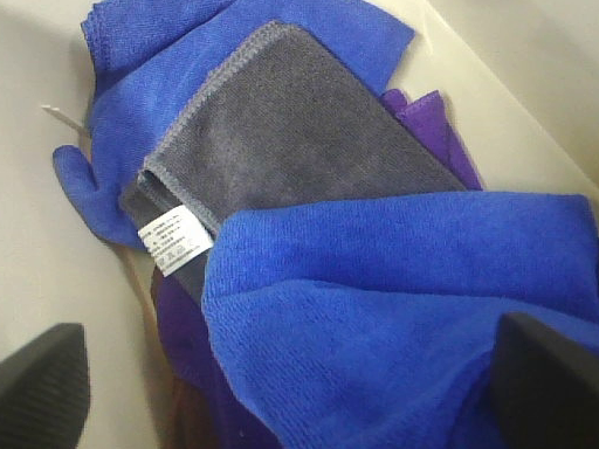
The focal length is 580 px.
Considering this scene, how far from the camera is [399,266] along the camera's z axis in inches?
7.64

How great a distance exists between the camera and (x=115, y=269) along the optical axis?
0.924 ft

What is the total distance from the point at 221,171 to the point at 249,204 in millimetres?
19

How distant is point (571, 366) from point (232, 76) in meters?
0.185

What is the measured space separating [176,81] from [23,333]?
0.413 ft

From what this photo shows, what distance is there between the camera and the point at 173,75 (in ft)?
0.870

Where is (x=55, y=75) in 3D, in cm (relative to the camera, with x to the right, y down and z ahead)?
(-12.2, -7.5, 29.1)

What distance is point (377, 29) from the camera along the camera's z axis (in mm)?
282

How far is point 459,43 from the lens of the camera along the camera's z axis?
0.297m

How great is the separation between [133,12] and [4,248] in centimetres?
12.4

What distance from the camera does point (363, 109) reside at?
0.792 ft

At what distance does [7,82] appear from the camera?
262 millimetres

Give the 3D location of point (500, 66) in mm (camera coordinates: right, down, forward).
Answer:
(96, -76, 283)

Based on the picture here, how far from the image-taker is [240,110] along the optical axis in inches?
9.50

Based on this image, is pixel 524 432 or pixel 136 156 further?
pixel 136 156

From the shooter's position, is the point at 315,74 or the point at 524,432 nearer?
the point at 524,432

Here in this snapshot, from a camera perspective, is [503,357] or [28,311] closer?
[503,357]

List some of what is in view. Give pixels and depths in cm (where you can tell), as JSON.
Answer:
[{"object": "folded grey towel", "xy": [296, 137], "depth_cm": 23.8}, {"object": "purple towel", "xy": [436, 124], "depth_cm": 26.5}, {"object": "blue towel", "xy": [401, 312]}]
